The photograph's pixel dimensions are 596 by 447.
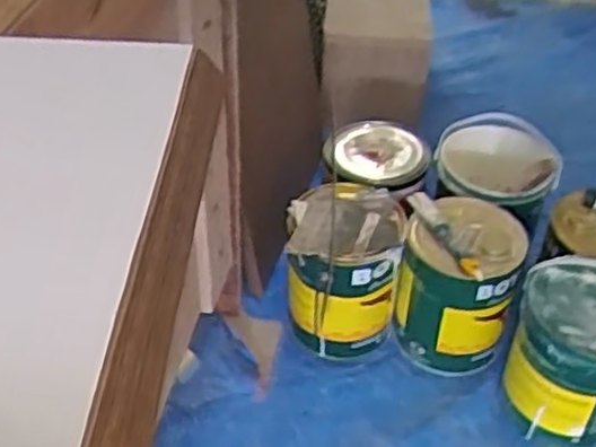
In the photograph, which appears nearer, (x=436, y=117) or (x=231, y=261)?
(x=231, y=261)

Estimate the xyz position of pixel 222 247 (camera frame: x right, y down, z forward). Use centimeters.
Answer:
(-10.3, 3.3, 114.3)

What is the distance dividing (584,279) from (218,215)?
47.7 centimetres

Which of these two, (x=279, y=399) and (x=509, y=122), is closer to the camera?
(x=279, y=399)

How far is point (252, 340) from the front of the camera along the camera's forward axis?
1.275m

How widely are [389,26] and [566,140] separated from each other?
0.465m

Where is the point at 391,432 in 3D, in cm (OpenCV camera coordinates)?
(12.6, 28.4, 113.8)

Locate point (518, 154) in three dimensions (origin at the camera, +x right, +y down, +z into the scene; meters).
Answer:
(0.353, -0.111, 1.353)

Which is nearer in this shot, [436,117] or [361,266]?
[361,266]

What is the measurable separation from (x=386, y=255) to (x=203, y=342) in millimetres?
318

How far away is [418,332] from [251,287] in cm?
27.8

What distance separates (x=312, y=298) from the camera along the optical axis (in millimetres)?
1162

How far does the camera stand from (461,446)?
1121mm

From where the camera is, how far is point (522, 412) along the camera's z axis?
44.72 inches

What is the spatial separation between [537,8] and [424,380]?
116.3cm

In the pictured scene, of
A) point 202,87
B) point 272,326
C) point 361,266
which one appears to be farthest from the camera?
point 272,326

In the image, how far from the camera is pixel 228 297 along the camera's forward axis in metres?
1.295

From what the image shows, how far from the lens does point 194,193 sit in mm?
336

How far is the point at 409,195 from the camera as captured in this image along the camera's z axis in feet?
3.976

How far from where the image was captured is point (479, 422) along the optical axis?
3.764 feet

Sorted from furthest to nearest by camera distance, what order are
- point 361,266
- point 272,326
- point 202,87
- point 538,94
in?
point 538,94 → point 272,326 → point 361,266 → point 202,87

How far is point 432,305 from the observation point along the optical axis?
46.04 inches

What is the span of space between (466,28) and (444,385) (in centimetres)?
99.4
